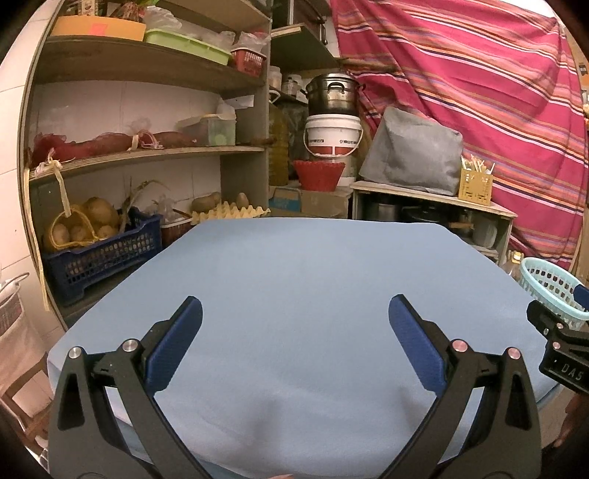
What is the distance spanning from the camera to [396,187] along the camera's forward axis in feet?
3.123

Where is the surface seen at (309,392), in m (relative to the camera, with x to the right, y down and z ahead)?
(0.012, 0.129, 0.160)

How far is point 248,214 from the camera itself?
2.898ft

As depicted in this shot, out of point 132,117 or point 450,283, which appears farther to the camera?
point 132,117

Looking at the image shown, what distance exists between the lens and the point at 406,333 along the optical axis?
0.288ft

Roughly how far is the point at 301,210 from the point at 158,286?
2.250 ft

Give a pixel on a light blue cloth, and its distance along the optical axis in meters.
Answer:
(294, 265), 0.381 meters

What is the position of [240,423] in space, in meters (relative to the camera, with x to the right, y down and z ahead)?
(-0.041, 0.141, 0.128)

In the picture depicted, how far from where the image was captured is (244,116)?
0.864 meters

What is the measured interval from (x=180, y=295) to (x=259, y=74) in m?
0.879

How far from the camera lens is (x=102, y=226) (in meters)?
0.422

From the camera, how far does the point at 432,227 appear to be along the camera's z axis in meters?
0.574

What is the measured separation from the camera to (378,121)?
1118mm

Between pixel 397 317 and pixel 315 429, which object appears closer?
pixel 397 317

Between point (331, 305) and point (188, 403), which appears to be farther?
point (331, 305)

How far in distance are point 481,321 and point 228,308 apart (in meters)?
0.335

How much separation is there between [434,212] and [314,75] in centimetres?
107.2

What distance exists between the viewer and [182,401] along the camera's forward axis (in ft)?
0.452
